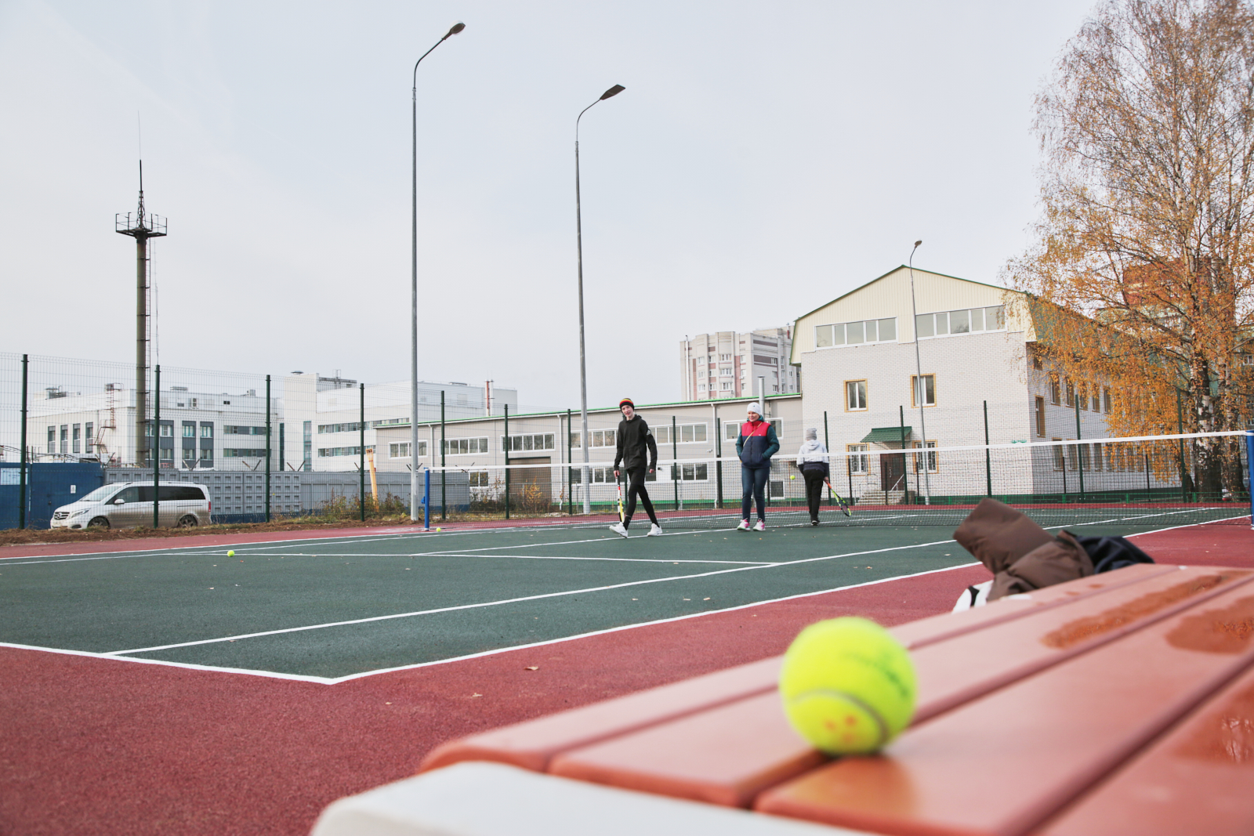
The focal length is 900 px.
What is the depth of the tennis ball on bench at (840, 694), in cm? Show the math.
Opposite edges: (848, 616), (848, 754)
True span ≈ 15.2 cm
Apparent span = 754 - 616 = 138 px
Depth = focal length · true span / apparent span = 900 · 15.2 / 138 = 99.1 cm
